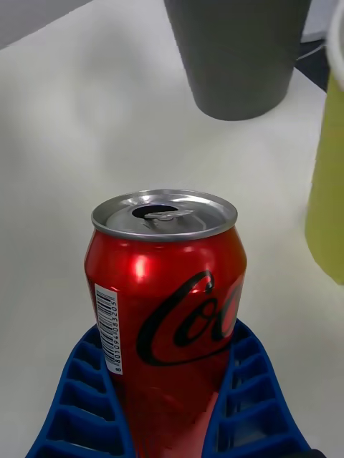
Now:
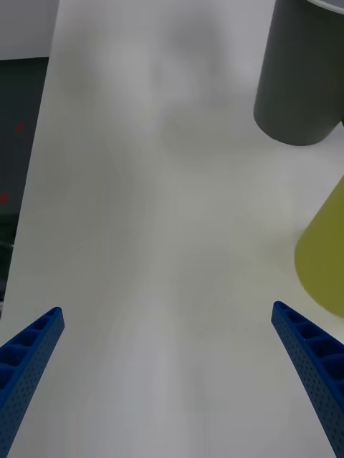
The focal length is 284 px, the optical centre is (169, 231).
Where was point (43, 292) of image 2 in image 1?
[31, 414]
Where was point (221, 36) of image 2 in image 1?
[134, 44]
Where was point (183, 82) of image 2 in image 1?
[111, 106]
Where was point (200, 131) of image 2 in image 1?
[146, 149]
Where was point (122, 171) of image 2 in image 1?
[77, 230]
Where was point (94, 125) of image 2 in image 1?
[35, 192]
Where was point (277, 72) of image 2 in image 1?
[194, 49]
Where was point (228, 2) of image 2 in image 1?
[130, 9]
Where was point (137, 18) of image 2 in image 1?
[48, 65]
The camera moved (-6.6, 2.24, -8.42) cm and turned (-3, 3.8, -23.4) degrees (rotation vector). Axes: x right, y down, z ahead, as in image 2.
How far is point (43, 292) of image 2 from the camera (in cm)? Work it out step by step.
Same point in image 1: (31, 414)
Lens distortion: too large to triangulate
Estimated depth ≈ 39.6 cm
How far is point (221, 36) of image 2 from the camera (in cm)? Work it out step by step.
Same point in image 1: (134, 44)
Lens distortion: too large to triangulate
Estimated depth ≈ 69.4 cm
